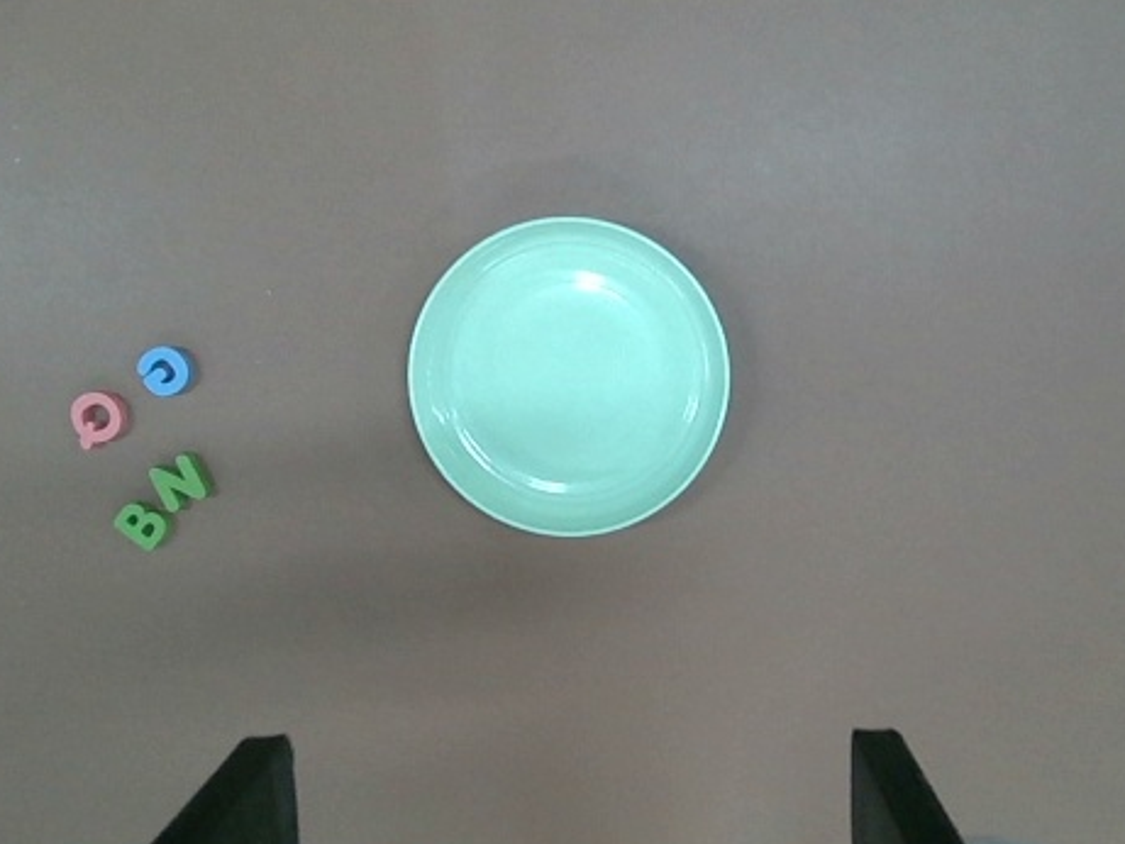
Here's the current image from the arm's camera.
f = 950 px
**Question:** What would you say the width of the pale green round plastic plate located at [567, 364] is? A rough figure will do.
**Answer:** Looks like 20 cm.

